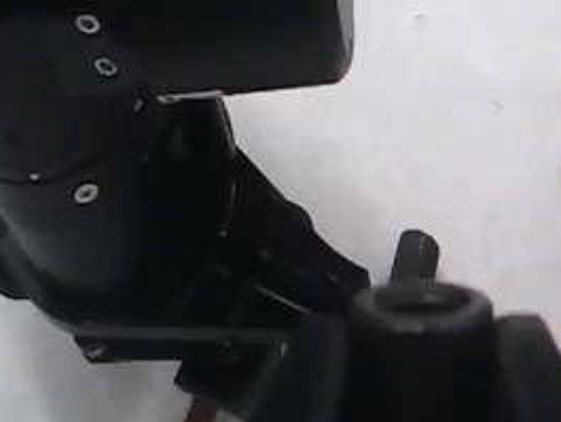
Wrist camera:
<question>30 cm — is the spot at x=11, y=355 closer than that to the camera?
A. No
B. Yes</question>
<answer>A. No</answer>
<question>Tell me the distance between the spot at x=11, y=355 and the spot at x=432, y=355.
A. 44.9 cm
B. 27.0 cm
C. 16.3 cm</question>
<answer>B. 27.0 cm</answer>
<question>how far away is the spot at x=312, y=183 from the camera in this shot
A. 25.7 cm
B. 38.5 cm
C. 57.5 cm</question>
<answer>B. 38.5 cm</answer>
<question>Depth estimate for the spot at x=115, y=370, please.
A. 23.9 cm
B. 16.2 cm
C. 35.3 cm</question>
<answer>C. 35.3 cm</answer>
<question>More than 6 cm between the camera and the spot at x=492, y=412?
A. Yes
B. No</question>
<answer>A. Yes</answer>
